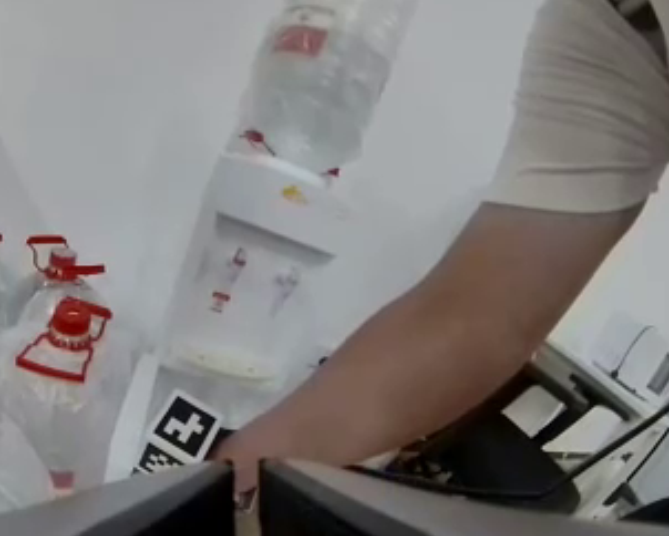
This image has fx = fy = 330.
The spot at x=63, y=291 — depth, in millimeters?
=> Roughly 542 mm.
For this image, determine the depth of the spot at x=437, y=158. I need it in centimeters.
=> Maybe 99.9 cm.
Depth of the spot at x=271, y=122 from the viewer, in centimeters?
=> Somewhere near 60.4 cm.
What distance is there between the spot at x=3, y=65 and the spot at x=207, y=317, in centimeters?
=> approx 81.8 cm
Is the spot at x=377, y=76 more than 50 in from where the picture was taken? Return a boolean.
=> false
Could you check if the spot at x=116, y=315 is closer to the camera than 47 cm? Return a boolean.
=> false
